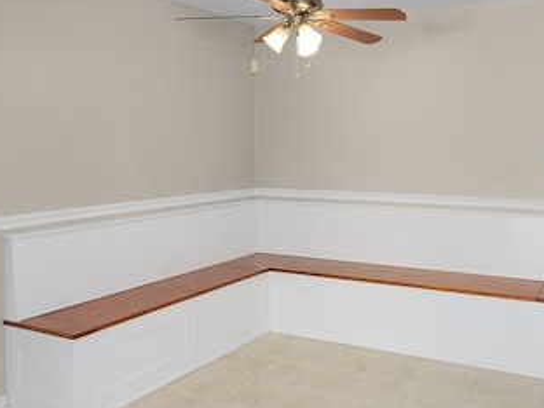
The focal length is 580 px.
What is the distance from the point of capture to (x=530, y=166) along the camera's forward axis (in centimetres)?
374

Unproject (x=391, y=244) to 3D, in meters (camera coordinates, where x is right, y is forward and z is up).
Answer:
(0.92, 4.36, -0.31)

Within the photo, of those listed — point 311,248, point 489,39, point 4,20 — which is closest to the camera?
point 4,20

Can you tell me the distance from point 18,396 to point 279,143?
99.9 inches

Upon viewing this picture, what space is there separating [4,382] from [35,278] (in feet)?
1.76

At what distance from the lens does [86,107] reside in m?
3.63

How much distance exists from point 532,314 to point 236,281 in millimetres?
1925

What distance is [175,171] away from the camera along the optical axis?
14.0ft

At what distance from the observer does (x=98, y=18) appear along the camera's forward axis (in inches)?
143

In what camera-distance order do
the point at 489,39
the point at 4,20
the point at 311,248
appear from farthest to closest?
the point at 311,248, the point at 489,39, the point at 4,20

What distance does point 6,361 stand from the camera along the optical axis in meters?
3.35

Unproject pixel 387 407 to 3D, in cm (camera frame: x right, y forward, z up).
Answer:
(62, 309, -106)

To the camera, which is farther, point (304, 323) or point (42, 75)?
point (304, 323)

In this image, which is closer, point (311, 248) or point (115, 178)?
point (115, 178)

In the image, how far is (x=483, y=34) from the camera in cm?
381

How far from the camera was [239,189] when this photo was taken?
487cm

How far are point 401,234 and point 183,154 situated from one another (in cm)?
171

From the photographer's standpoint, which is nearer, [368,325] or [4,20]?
[4,20]

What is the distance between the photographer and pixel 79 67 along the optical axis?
3557 mm

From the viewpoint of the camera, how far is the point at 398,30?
418cm

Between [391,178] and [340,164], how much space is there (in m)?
0.45

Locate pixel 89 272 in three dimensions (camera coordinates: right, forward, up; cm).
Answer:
(-104, 369, -39)

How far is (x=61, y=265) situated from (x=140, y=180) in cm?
77
